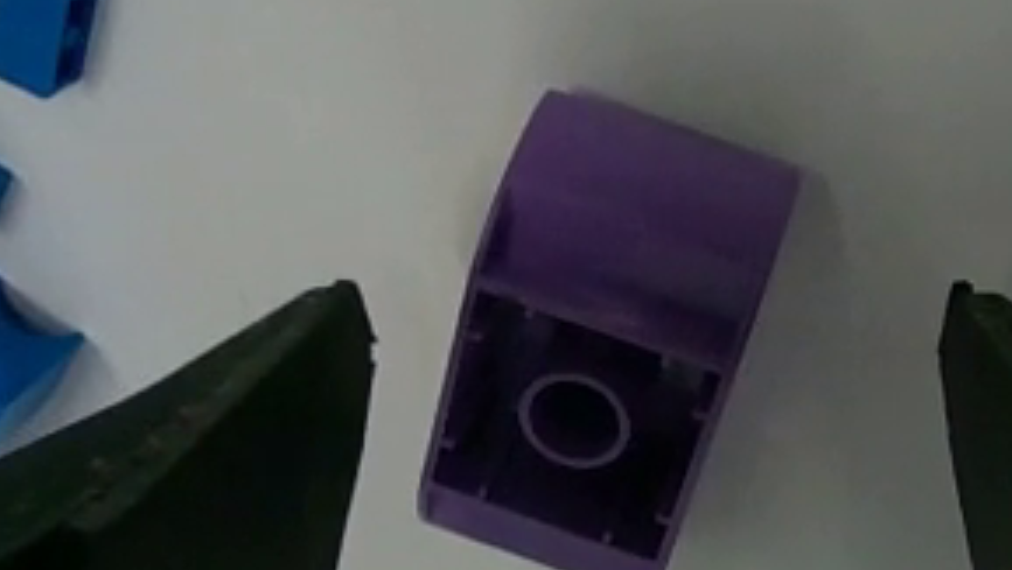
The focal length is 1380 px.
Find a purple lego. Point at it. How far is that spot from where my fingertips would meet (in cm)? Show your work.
Where the fingertips would meet: at (651, 326), depth: about 14.9 cm
Purple lego: at (635, 232), depth: about 15.1 cm
Forward = object depth - fingertip depth = 15.1 - 14.9 = 0.2 cm
Right of the fingertips: about -0.2 cm
Down from the fingertips: about -1.0 cm
Distance = sqrt(forward^2 + right^2 + down^2) = sqrt(0.2^2 + (-0.2)^2 + (-1.0)^2) = 1.0 cm
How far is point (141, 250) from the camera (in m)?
0.186
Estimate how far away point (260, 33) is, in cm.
16.8
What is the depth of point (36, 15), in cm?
16.8
